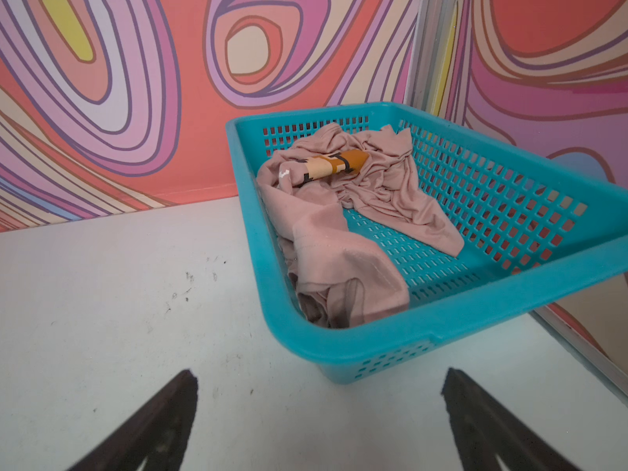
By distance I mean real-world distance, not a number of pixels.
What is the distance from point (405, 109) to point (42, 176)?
0.512 meters

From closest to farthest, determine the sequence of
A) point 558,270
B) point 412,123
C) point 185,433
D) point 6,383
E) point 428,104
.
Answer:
point 185,433
point 558,270
point 6,383
point 412,123
point 428,104

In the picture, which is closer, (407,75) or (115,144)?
(115,144)

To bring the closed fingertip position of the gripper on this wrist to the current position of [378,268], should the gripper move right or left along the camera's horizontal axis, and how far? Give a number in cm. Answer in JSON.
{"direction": "right", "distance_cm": 3.4}

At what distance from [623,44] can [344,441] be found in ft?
1.130

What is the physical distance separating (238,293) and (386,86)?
0.375m

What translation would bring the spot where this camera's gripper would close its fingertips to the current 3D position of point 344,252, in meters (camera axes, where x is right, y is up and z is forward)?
(0.015, 0.041, 0.047)

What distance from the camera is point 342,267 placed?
143 mm

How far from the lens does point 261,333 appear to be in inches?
8.93

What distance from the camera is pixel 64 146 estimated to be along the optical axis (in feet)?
1.185

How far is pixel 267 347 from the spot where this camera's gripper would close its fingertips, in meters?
0.133

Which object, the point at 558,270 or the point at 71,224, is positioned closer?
the point at 558,270

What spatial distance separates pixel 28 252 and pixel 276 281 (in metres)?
0.381

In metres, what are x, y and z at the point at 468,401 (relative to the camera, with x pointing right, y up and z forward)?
(0.047, -0.047, 0.080)

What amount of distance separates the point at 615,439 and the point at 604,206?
0.140m

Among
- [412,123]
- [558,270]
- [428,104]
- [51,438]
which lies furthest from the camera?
[428,104]

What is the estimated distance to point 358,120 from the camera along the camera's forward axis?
0.406 meters

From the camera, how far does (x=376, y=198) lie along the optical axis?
1.181ft

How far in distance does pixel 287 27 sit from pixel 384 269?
36.0 centimetres

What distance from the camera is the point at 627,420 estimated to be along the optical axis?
0.554ft

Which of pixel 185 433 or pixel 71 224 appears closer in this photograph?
pixel 185 433

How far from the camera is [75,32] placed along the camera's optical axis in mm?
309

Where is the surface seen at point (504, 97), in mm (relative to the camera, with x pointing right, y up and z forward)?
(222, 150, 302)

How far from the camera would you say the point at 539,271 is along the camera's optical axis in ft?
0.416

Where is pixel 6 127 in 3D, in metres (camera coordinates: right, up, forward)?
(-0.384, 0.127, 0.335)

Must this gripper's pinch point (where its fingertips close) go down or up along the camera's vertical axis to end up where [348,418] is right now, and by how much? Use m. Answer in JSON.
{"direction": "down", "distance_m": 0.064}

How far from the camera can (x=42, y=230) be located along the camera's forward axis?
359 mm
